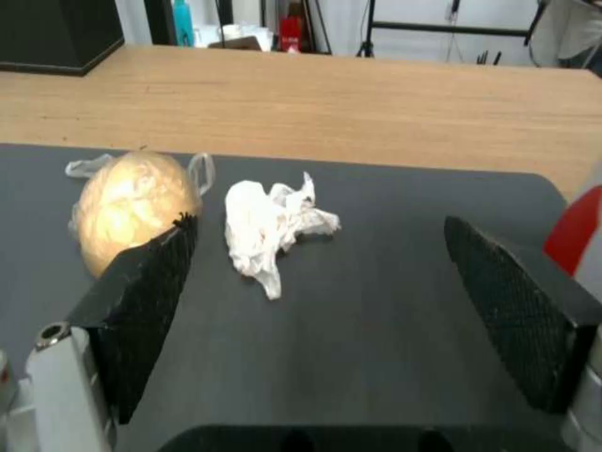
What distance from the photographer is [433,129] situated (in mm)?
376

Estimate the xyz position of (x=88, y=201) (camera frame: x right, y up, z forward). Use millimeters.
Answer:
(-135, 11, 191)

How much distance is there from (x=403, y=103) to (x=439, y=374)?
0.31 meters

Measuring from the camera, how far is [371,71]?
1.573 feet

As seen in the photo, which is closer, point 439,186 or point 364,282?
point 364,282

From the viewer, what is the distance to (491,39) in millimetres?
2727

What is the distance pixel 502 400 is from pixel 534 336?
0.12m

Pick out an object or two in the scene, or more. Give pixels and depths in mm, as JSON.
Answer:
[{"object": "crumpled white tissue", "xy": [269, 223], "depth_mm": 217}]

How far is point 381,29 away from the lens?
2760 millimetres

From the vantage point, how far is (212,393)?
170 mm

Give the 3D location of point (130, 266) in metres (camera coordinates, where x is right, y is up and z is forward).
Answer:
(-0.050, -0.009, 0.088)

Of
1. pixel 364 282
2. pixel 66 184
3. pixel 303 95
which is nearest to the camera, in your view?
pixel 364 282

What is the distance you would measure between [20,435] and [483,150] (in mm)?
409

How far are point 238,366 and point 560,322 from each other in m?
0.15

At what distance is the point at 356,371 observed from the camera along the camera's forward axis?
183 millimetres

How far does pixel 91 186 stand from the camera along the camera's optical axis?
0.647 feet

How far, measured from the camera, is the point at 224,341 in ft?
0.62

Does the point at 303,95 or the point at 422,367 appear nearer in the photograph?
the point at 422,367
